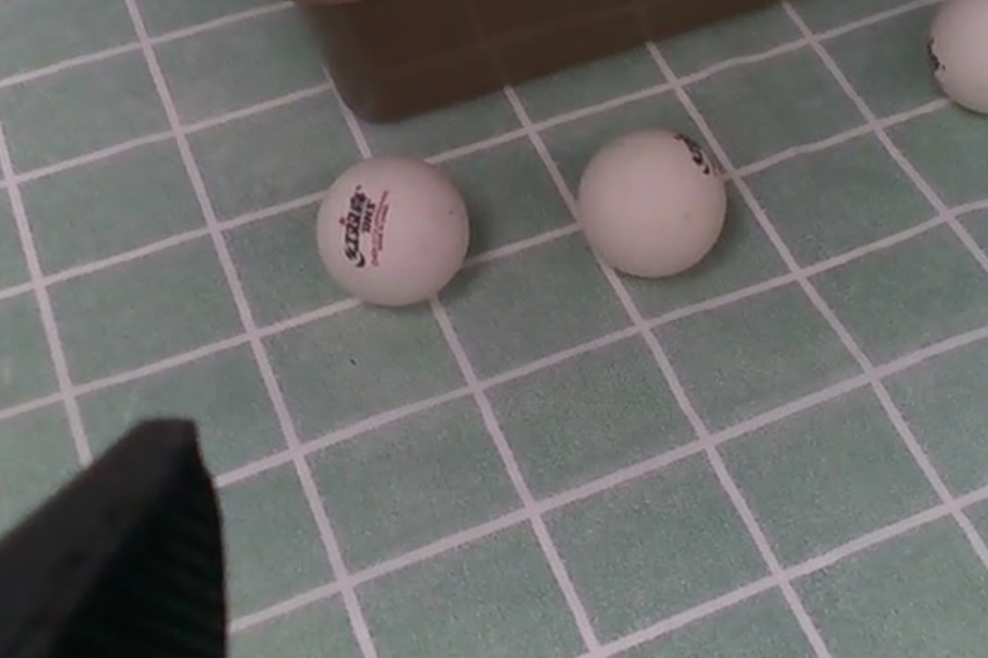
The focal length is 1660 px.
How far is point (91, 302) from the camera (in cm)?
44.3
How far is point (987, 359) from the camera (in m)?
0.440
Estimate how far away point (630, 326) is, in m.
0.443
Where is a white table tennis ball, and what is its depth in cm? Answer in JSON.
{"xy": [652, 196], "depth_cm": 42.9}
